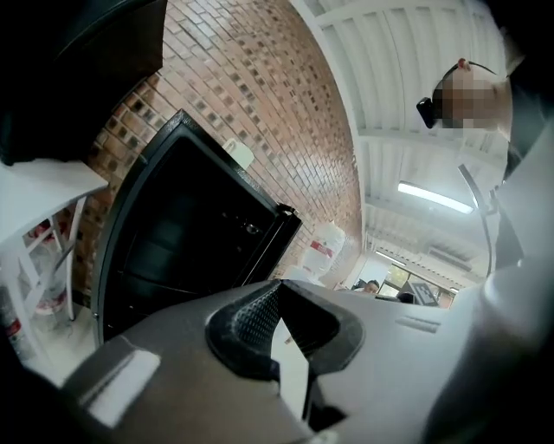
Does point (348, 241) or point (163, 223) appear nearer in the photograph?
point (163, 223)

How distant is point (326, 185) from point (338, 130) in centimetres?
58.2

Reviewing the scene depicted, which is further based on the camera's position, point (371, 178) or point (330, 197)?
point (371, 178)

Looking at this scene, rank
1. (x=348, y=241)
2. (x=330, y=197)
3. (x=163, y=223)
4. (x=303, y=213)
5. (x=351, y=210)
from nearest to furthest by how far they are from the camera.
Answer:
1. (x=163, y=223)
2. (x=303, y=213)
3. (x=330, y=197)
4. (x=351, y=210)
5. (x=348, y=241)

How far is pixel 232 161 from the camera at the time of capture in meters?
0.251

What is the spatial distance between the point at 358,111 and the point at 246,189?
203.0 cm

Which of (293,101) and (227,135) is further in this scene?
(293,101)

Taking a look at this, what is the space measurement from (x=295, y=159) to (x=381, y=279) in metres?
5.333

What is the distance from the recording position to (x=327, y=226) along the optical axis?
1.018 metres

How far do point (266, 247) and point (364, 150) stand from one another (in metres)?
2.339

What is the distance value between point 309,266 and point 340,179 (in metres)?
1.085

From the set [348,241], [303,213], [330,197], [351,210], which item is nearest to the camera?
[303,213]

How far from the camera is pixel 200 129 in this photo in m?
0.190

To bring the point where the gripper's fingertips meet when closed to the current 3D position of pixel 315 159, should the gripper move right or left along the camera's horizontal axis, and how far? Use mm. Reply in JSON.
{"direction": "right", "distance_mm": 303}

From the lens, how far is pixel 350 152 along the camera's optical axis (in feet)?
4.580

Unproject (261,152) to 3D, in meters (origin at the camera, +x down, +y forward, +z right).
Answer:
(-0.372, 0.690, -0.092)

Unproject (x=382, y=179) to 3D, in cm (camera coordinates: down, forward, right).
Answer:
(-71.6, 202.6, 195.4)

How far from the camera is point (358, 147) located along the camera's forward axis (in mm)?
1538

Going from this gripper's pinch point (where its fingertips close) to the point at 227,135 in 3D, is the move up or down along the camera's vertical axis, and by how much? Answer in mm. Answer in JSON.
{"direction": "up", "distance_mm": 445}

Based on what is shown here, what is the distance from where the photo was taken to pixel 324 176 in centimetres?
117.8

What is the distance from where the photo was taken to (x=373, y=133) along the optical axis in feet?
4.435

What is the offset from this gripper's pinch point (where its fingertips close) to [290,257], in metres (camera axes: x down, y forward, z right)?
(0.349, 1.167, 0.115)

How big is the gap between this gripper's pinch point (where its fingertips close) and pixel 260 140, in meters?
0.737

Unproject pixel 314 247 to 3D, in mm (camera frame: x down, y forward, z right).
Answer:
(231, 984, 284)

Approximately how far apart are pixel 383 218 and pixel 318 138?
3342 mm

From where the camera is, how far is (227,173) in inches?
9.90

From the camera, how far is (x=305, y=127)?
829 millimetres
